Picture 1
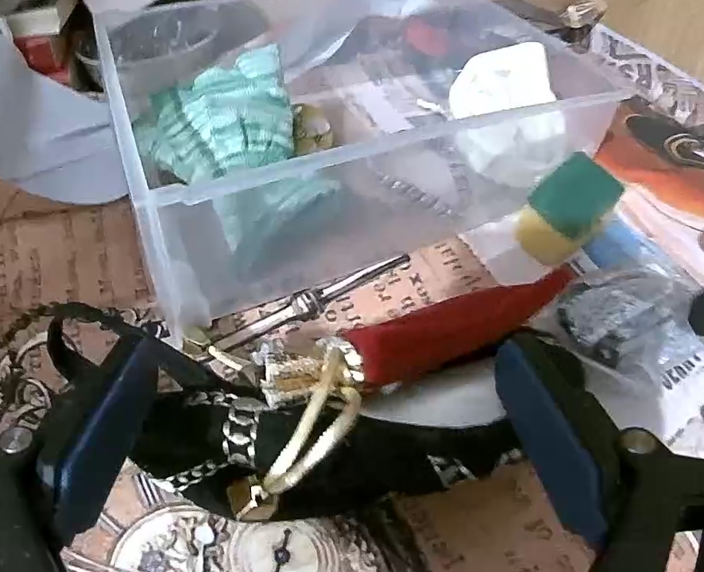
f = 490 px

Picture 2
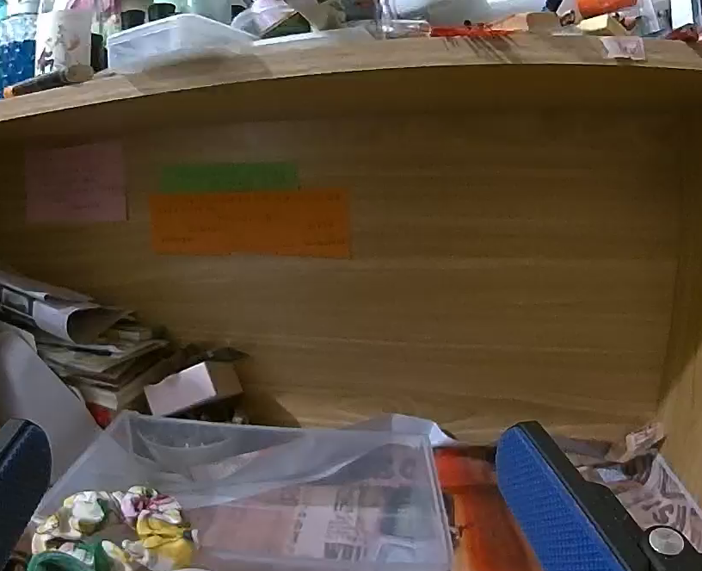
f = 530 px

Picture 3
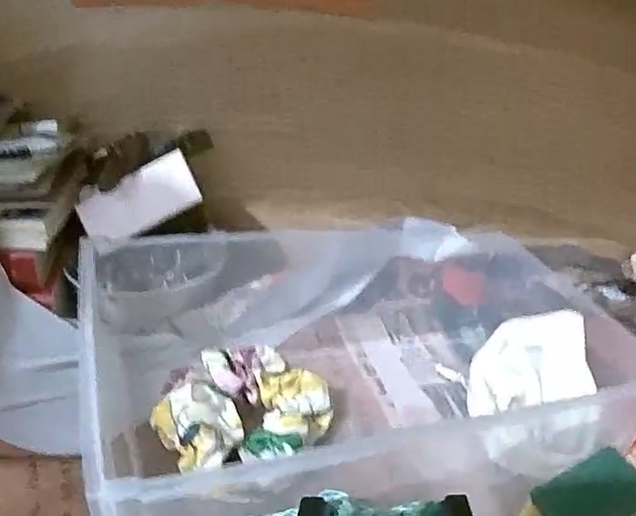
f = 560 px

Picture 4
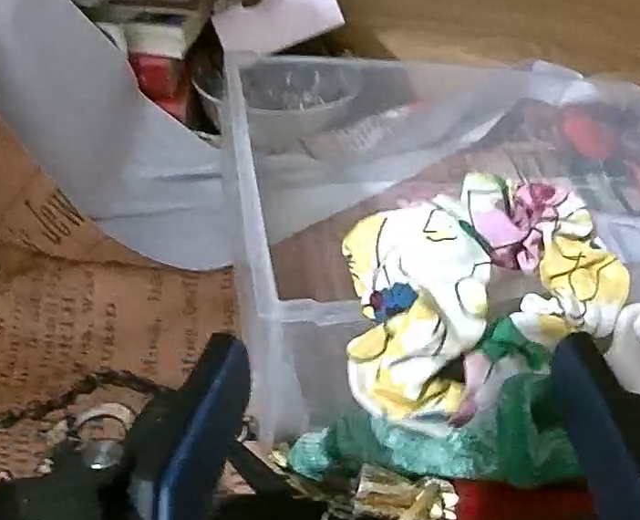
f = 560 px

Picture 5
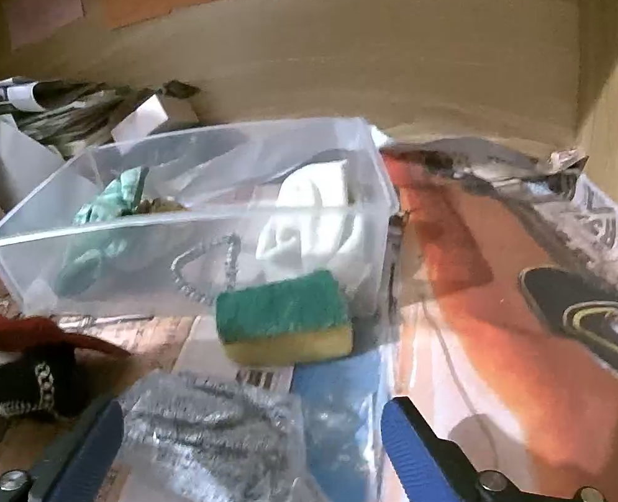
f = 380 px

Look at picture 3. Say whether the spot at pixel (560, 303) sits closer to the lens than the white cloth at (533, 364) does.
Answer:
no
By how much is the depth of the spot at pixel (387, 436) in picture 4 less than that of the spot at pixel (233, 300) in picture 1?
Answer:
56 mm
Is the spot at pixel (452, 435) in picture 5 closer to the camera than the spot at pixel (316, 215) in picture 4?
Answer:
yes
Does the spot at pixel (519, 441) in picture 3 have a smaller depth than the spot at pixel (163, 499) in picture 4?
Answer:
no
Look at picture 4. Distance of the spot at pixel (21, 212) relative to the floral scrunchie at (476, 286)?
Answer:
roughly 200 mm
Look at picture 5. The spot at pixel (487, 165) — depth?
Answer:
roughly 387 mm
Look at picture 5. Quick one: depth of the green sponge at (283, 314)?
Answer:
roughly 179 mm
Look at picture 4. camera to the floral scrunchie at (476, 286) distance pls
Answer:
roughly 130 mm
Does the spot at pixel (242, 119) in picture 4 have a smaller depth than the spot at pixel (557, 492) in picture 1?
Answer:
no
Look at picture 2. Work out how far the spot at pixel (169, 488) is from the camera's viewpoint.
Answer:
roughly 430 mm
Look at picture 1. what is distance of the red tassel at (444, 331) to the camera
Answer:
roughly 125 mm
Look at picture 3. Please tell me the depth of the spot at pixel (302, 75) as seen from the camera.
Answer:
roughly 381 mm
